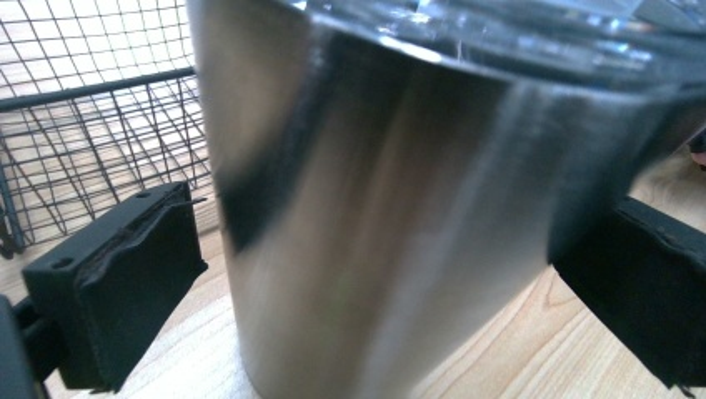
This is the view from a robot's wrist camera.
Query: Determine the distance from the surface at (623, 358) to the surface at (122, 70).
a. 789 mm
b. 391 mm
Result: b.
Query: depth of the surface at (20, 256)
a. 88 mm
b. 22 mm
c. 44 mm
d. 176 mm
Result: d.
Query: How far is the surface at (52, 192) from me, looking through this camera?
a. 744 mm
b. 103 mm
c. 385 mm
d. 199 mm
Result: d.
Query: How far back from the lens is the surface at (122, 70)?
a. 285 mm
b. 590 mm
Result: a.
